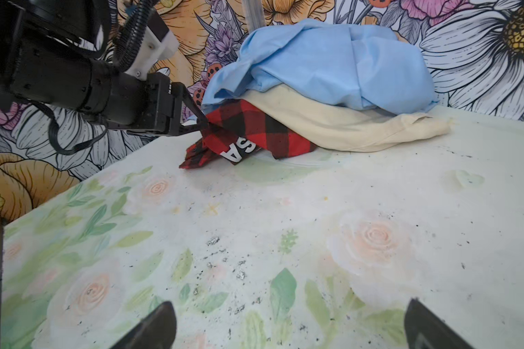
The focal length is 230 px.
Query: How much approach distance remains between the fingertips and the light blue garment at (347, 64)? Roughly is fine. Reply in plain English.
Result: For the fingertips to be even with the light blue garment at (347, 64), the arm must advance 36 cm.
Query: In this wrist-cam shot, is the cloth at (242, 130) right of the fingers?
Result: No.
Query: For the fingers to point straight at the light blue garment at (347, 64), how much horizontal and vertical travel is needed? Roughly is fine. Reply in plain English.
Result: For a straight-on approach to the light blue garment at (347, 64), shift the end effector 10 cm to the right and 8 cm up.
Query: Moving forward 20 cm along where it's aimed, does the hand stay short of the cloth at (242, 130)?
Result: Yes.
